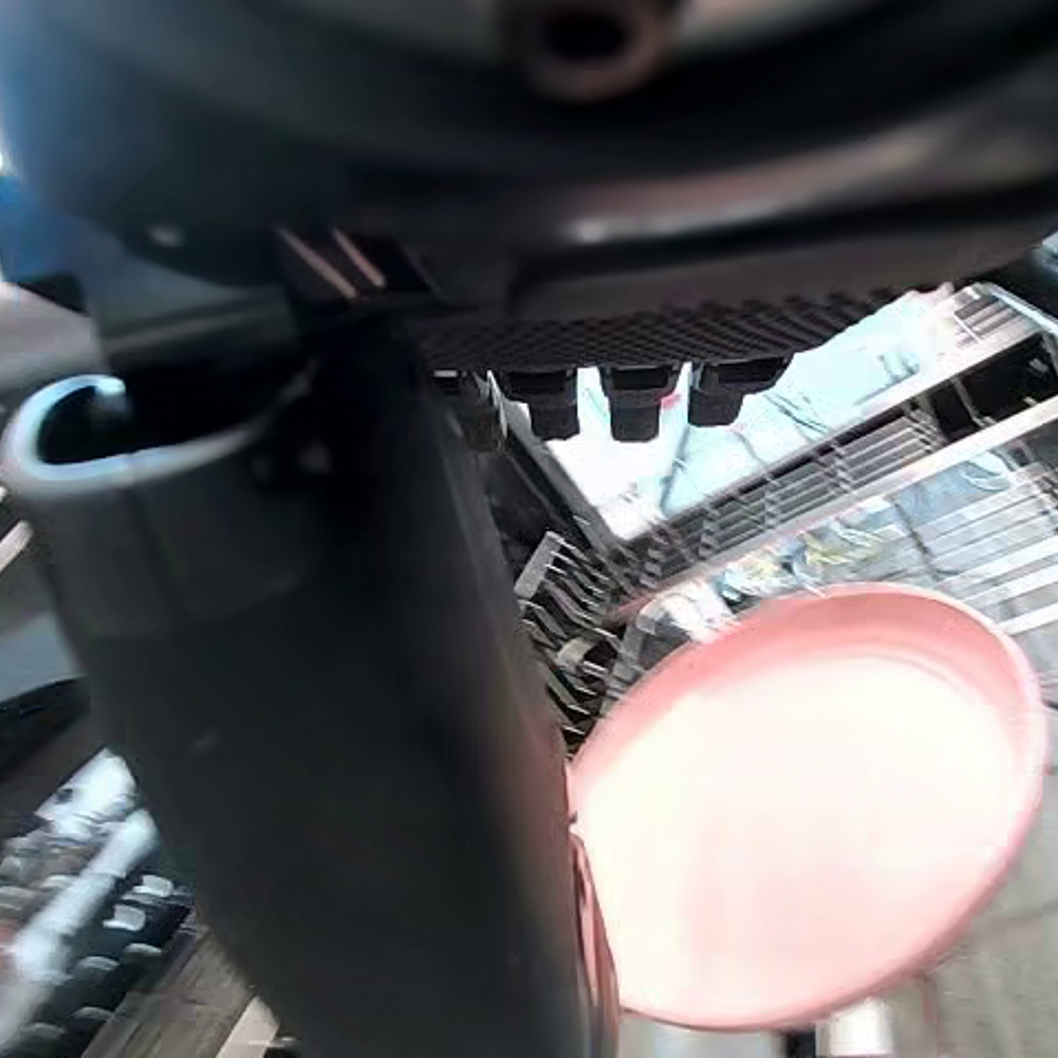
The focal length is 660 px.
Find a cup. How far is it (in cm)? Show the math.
Pixel: (805, 796)
Edges: (767, 603), (871, 995)
Span in the image = √((871 - 767)² + (995 - 603)²) = 406 px
True span ≈ 17.2 cm
Distance from the camera = focal length × true span / span in the image = 660 × 17.2 / 406 = 28.0 cm
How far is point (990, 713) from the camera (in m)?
0.237
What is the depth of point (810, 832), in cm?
25.8
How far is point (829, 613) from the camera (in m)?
0.313
